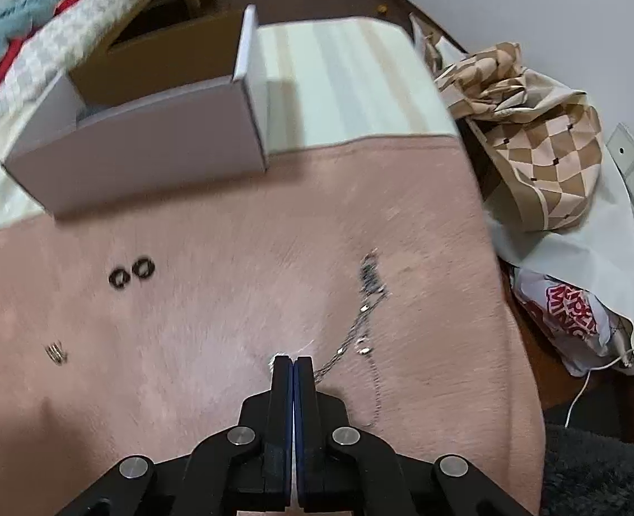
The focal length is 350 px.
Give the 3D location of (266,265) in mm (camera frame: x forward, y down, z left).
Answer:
(178, 4, 26)

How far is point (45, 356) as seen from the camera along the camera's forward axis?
0.158 m

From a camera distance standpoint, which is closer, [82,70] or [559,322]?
[82,70]

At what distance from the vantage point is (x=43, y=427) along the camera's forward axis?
0.135 metres

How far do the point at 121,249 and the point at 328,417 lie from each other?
17.0 cm

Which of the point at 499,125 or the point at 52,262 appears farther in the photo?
the point at 499,125

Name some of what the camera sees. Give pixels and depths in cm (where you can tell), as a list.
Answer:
- dark fuzzy cushion (630, 503)
- white cardboard box (149, 160): 18.8 cm
- pink board (205, 300): 17.1 cm
- thin silver chain (364, 312)
- plastic bag (553, 210): 45.8 cm

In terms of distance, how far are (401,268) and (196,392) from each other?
0.387 ft

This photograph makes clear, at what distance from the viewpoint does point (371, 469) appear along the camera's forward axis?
6.4cm

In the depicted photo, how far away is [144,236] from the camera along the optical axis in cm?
19.4

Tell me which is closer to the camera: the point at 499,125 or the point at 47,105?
the point at 47,105

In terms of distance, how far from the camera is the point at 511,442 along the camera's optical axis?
5.32 inches

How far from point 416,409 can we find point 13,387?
0.793ft

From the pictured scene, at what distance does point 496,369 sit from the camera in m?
0.142

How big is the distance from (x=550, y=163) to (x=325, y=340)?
59.3 cm

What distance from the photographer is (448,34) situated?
3.469 ft

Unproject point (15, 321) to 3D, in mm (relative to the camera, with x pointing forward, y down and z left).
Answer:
(171, 41, 212)

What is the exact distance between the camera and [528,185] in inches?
18.18
